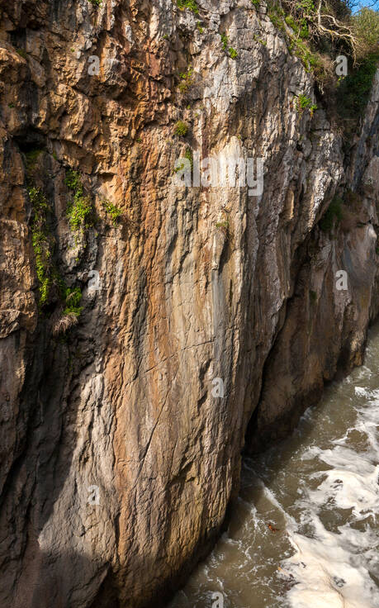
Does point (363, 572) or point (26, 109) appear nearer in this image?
point (26, 109)

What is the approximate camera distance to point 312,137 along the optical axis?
39.6 ft

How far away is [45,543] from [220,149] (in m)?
6.23

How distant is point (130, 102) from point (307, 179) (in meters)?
5.21

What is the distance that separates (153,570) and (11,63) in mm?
7574

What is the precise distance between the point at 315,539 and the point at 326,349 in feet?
16.2

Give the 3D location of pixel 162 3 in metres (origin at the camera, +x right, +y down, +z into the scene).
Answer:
(-0.43, -4.60, 8.09)

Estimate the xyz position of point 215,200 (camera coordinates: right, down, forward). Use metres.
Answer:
(0.42, -1.71, 9.14)

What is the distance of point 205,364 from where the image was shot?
948cm

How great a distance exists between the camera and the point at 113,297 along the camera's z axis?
331 inches

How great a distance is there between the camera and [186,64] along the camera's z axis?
8.69 m

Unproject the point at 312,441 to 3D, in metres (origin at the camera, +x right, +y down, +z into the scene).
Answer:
(2.80, 3.04, 13.30)

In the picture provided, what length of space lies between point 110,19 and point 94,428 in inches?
230

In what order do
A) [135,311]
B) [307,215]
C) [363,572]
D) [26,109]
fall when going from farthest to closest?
[307,215]
[363,572]
[135,311]
[26,109]

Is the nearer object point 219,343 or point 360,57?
point 219,343

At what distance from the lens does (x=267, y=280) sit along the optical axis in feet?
36.5

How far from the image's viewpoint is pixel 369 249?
53.5 ft

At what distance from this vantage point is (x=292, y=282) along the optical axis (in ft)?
42.1

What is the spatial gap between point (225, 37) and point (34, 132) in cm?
377

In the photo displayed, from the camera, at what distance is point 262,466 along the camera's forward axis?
12.5m

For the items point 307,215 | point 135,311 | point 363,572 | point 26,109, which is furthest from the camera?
point 307,215

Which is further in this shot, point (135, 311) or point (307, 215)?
point (307, 215)

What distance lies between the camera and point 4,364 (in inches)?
286
